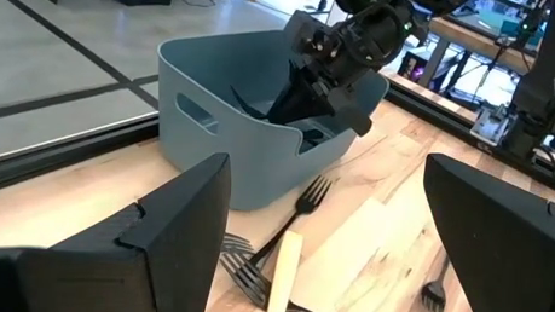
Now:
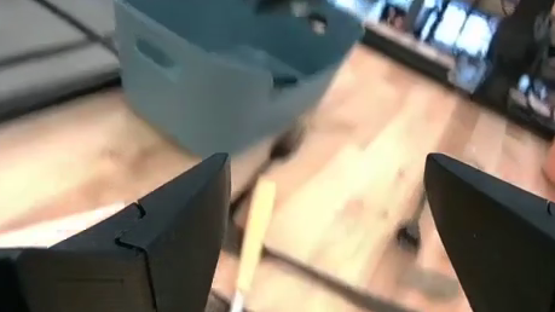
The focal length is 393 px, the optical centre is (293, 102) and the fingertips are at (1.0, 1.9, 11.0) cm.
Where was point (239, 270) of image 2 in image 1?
out of view
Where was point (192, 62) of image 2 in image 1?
[228, 118]
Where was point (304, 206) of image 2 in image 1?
[328, 260]
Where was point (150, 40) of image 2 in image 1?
[190, 96]
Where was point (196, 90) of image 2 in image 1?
[230, 144]
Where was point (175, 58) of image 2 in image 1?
[212, 114]
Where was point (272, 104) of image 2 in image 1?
[300, 160]
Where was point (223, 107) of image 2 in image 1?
[255, 161]
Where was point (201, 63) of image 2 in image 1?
[236, 120]
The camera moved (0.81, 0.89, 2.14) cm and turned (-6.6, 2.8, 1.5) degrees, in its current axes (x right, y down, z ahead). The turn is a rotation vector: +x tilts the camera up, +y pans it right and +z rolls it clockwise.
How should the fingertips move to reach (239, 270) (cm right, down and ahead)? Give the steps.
Same point in image 1: out of view, so can't triangulate
Depth ≈ 28.8 cm
Right of the camera = (x − centre x) × depth / focal length = (239 − 293) × 28.8 / 393 = -4.0 cm
Down from the camera = (y − centre y) × depth / focal length = (270 − 102) × 28.8 / 393 = 12.3 cm
Offset = (right, down, depth) − fingertips = (-4.0, 12.3, 28.8) − (1.0, 1.9, 11.0) = (-5.0, 10.4, 17.8) cm
Between the fingers? no
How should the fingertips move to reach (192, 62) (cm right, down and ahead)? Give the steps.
Same point in image 1: (228, 118)
Lens distortion: small
With the camera's turn undone = (228, 118) rotated by (6.6, -2.8, -1.5) degrees = (208, 75)
Disparity in x = 208 − 192 = 16 px
Pixels from centre = 208 − 293 = -85 px
Depth = (focal length × move right − pixels from centre × move ahead) / disparity = (393 × 0.81 − (-85) × 2.14) / 16 = (318.33 − (-181.9)) / 16 = 500.23 / 16 = 31.3 cm
Right of the camera = (x − centre x) × depth / focal length = (192 − 293) × 31.3 / 393 = -8.0 cm
Down from the camera = (y − centre y) × depth / focal length = (62 − 102) × 31.3 / 393 = -3.2 cm
Offset = (right, down, depth) − fingertips = (-8.0, -3.2, 31.3) − (1.0, 1.9, 11.0) = (-9.0, -5.1, 20.3) cm
Between the fingers? no
